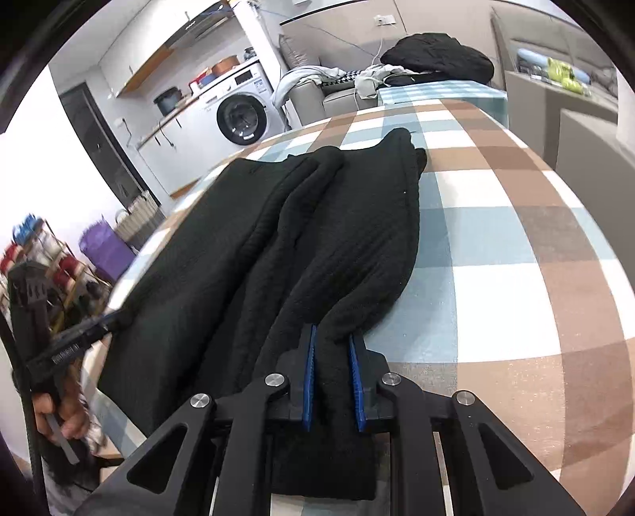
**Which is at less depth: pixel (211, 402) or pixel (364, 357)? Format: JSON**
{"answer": "pixel (211, 402)"}

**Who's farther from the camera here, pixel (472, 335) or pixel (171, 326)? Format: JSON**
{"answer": "pixel (171, 326)"}

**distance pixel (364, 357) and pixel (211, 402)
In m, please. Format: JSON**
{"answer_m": 0.060}

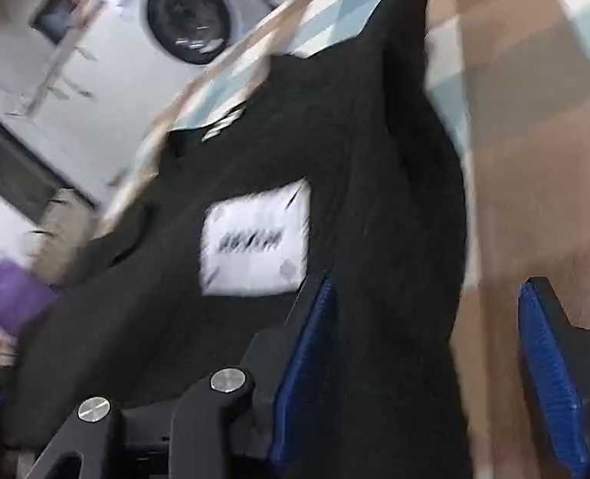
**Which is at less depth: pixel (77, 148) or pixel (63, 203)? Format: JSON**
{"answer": "pixel (63, 203)"}

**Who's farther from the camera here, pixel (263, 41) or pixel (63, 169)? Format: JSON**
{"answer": "pixel (63, 169)"}

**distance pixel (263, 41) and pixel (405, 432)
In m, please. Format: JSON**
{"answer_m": 0.572}

